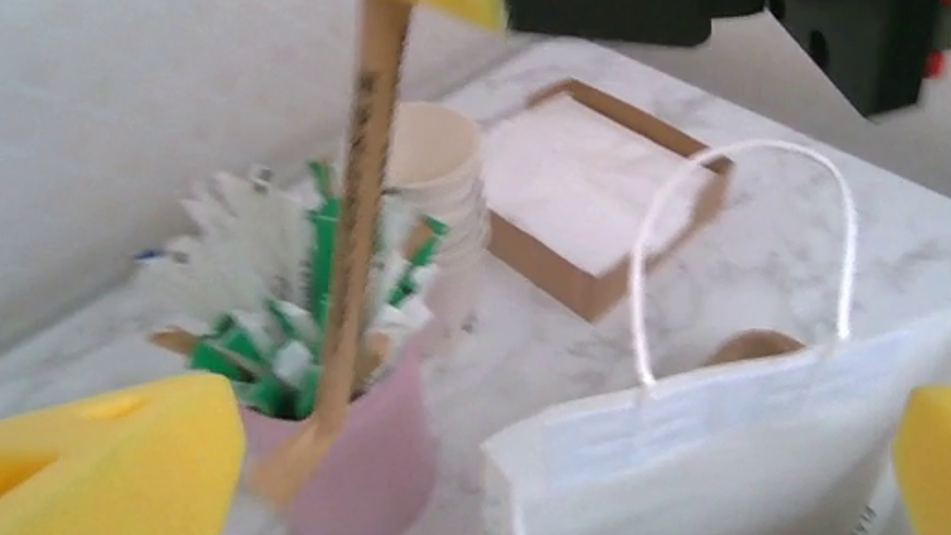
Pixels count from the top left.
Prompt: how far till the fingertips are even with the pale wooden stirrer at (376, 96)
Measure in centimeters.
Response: 6.3 centimeters along the approach axis.

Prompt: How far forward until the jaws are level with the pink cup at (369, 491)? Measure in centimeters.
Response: Around 20.8 centimeters to go.

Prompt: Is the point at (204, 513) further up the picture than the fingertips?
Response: No.

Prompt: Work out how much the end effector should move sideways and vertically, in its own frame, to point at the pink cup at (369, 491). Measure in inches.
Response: Move 4.6 inches left and 11.0 inches down.

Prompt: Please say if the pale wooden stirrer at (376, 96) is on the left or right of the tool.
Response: Left.

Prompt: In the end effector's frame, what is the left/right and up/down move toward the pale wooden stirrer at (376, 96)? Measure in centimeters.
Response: Go 3.8 centimeters left and 2.0 centimeters up.

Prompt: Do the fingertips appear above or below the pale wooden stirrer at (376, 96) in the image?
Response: The fingertips appear below the pale wooden stirrer at (376, 96) in the image.

